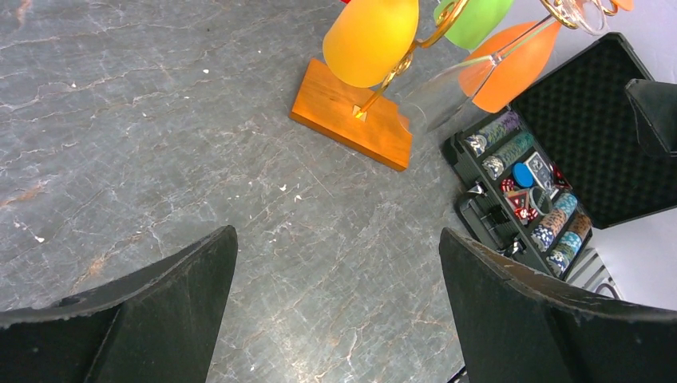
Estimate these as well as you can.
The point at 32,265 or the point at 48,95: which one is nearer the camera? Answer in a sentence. Measured from the camera, the closer of the point at 32,265 and the point at 48,95 is the point at 32,265.
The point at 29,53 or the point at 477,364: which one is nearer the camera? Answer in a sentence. Measured from the camera, the closer of the point at 29,53 and the point at 477,364 is the point at 477,364.
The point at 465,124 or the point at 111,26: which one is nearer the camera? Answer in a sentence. Measured from the camera, the closer of the point at 465,124 and the point at 111,26 is the point at 111,26.
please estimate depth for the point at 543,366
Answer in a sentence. The distance from the camera to the point at 543,366 comes out to 7.3 cm.
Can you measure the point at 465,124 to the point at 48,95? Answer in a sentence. The real-world distance between the point at 465,124 and the point at 48,95 is approximately 68.6 cm.
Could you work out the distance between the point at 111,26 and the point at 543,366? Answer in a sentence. The real-world distance between the point at 111,26 and the point at 543,366 is approximately 57.6 cm.
